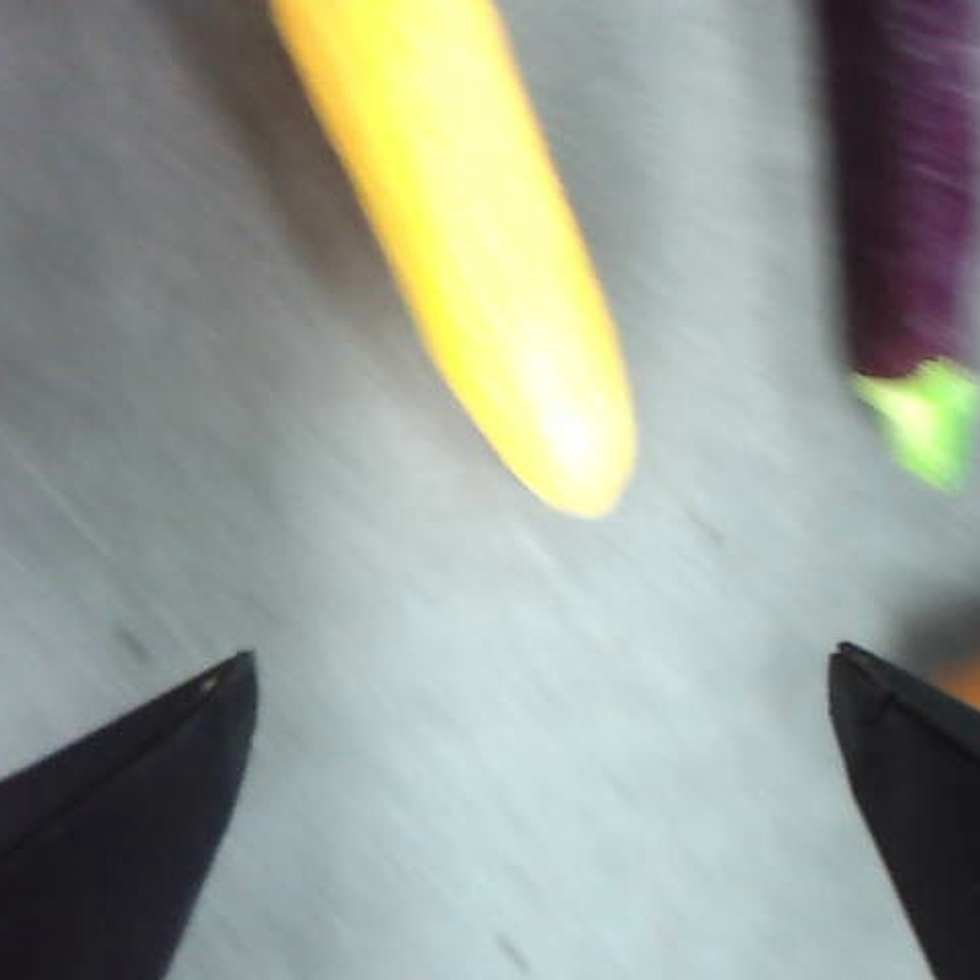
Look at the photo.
**With columns numbered from the left edge, is the column shift that would bring the purple eggplant to the centre positive or negative?**
negative

**To centre the purple eggplant in a zoomed-in view, which direction should the image itself be dragged, left or right?**
left

